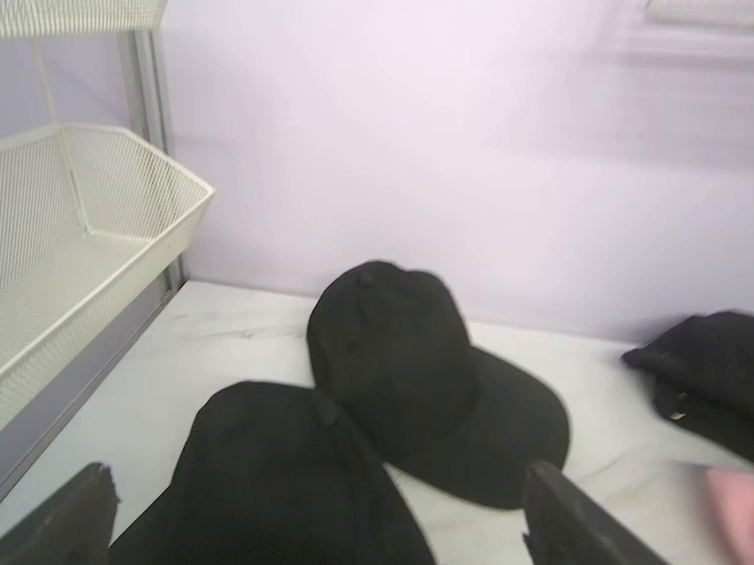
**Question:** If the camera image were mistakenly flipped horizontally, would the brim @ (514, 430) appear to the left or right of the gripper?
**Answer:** left

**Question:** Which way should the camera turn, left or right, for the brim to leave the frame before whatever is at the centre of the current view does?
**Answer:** left

